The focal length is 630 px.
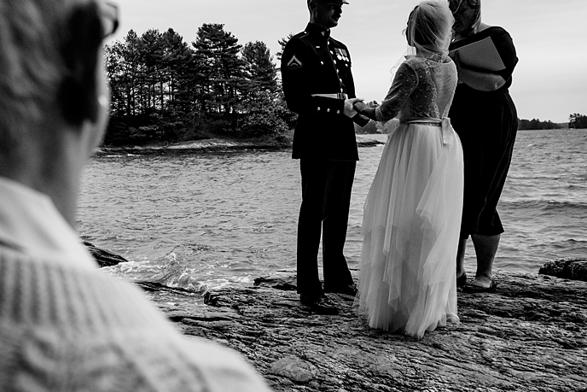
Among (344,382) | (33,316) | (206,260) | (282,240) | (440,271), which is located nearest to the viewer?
(33,316)

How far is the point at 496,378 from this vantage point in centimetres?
401

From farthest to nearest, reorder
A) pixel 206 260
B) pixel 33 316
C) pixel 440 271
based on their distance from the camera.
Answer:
pixel 206 260 → pixel 440 271 → pixel 33 316

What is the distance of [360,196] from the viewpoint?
84.4 ft

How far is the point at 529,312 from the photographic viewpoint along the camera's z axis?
567cm

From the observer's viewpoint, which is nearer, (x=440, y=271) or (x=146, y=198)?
(x=440, y=271)

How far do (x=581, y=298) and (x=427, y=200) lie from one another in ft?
8.16

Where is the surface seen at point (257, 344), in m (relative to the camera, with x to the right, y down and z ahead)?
(-0.27, 1.07, 4.59)

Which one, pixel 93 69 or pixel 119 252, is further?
pixel 119 252

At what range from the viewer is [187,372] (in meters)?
0.66

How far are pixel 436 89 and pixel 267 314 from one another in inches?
92.9

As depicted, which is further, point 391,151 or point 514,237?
point 514,237

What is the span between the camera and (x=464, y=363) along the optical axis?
14.0ft

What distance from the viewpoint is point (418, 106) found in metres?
4.99

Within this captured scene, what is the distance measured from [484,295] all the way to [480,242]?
1.63 ft

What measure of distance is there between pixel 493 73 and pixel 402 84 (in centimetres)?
129

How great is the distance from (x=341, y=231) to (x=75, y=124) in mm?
5516

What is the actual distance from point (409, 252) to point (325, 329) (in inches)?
34.5

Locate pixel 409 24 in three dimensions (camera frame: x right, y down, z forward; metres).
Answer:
(0.89, -1.34, 4.94)

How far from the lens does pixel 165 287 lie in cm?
773

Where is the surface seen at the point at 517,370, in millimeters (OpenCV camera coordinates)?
(1385, 1082, 4193)

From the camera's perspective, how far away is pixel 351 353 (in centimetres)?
435

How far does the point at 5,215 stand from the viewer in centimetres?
65
